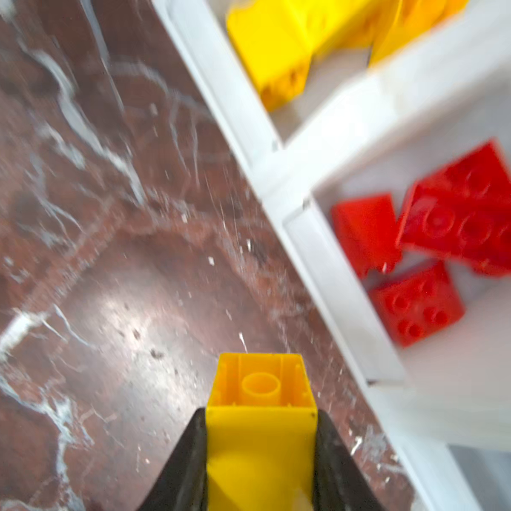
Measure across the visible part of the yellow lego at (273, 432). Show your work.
Real size ~ 3.1 cm
Endpoints: (207, 432), (315, 432)
Apparent size = 315 - 207 = 108 px
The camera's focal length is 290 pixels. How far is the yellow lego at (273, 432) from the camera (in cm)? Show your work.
Depth = focal length * real size / apparent size = 290 * 3.1 / 108 = 8.3 cm
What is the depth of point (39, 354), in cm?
18.6
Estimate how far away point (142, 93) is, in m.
0.18
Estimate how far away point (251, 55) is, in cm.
14.9
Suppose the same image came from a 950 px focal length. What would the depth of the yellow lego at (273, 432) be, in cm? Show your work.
Depth = focal length * real size / apparent size = 950 * 3.1 / 108 = 27.3 cm
